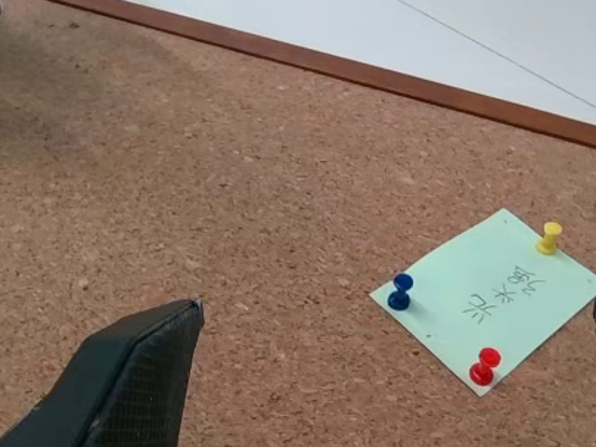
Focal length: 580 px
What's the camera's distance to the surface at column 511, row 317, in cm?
18.9 centimetres
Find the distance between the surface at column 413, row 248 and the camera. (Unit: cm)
21.2 centimetres
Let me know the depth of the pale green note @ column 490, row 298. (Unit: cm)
19.5 centimetres
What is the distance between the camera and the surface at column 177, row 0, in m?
0.377 metres
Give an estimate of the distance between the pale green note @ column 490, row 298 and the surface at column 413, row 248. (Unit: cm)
3.4 centimetres
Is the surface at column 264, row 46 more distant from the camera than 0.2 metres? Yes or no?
yes
